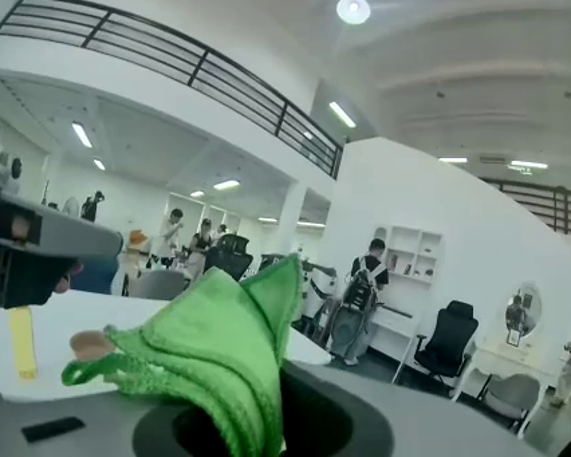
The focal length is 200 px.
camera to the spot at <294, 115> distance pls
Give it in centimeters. 342 cm.
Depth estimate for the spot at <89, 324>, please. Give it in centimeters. 39 cm.
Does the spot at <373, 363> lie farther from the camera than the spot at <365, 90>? No.
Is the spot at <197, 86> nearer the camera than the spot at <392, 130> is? Yes.
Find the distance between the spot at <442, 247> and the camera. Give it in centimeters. 224 cm.
